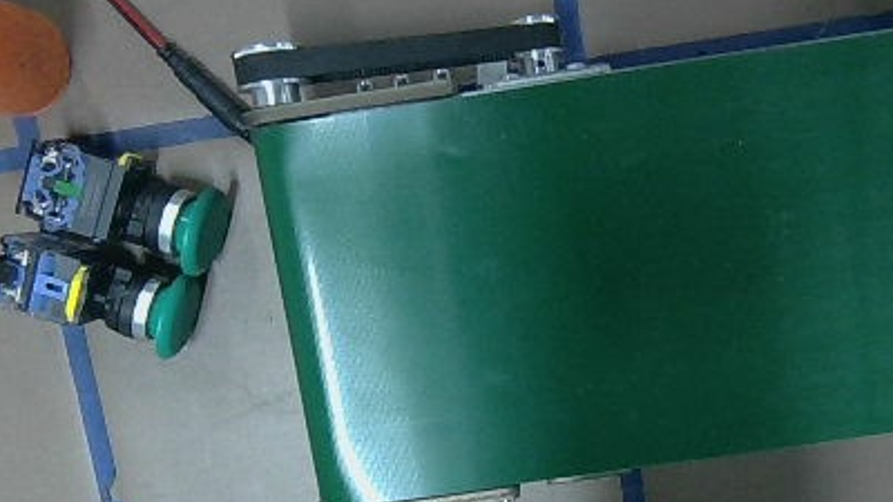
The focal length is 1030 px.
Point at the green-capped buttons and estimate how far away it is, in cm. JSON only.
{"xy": [143, 306], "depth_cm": 43.5}
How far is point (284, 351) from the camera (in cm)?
47.2
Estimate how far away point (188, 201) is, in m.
0.435
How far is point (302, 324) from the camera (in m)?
0.396
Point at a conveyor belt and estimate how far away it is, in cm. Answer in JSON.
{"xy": [744, 255], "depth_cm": 38.9}
